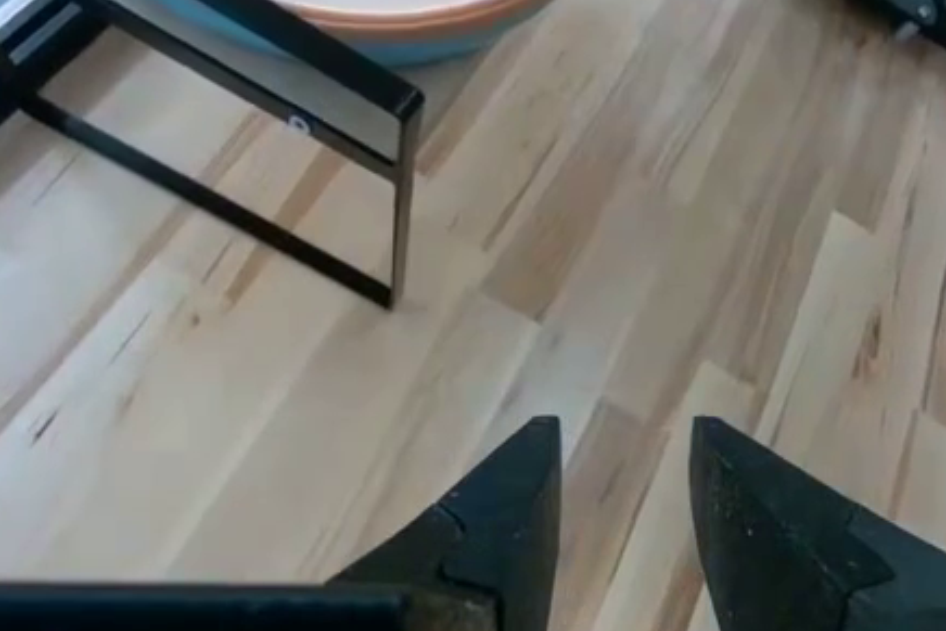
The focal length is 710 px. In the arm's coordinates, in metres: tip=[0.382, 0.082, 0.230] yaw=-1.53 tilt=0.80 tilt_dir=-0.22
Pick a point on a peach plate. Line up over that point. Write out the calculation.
Peach plate: pixel (417, 16)
Going straight down, the gripper lands at: (462, 571)
Offset right in the picture ≈ -0.043 m
Offset up in the picture ≈ 0.139 m
Picture right, in the arm's axes = (cos(yaw), sin(yaw)) = (cos(-1.53), sin(-1.53)) = (0.041, -0.999)
Picture up, in the arm's axes = (-sin(yaw), cos(yaw)) = (0.999, 0.041)
Move = offset right * picture right + offset up * picture up = -0.043 * (0.041, -0.999) + 0.139 * (0.999, 0.041) = (0.137, 0.049) m
New position = tip + move = (0.382, 0.082) + (0.137, 0.049) = (0.519, 0.131) m
Length of the move = sqrt(0.137^2 + 0.049^2) = 0.145 m
Already lined up (within 0.02 m)? 0.145 >= 0.02, so no
